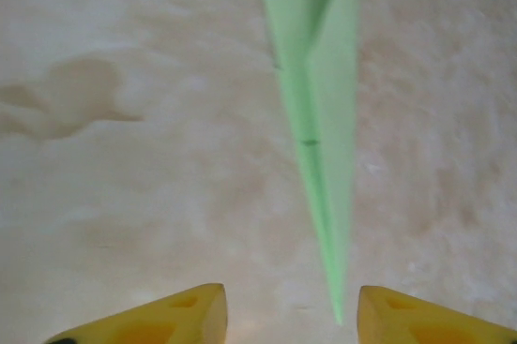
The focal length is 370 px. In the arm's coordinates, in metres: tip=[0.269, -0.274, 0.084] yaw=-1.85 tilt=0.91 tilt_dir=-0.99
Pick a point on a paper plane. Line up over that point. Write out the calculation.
Paper plane: pixel (324, 128)
Spot straight below the gripper: (179, 279)
Offset right in the picture ≈ 0.076 m
Offset up in the picture ≈ 0.076 m
Picture right, in the arm's axes = (cos(yaw), sin(yaw)) = (cos(-1.85), sin(-1.85)) = (-0.276, -0.961)
Picture up, in the arm's axes = (-sin(yaw), cos(yaw)) = (0.961, -0.276)
Move = offset right × picture right + offset up × picture up = 0.076 × (-0.276, -0.961) + 0.076 × (0.961, -0.276) = (0.052, -0.094) m
New position = tip + move = (0.269, -0.274) + (0.052, -0.094) = (0.321, -0.368) m
Length of the move = √(0.052² + (-0.094)²) = 0.107 m
Lined up before the move (within 0.02 m)? 0.107 ≥ 0.02, so no
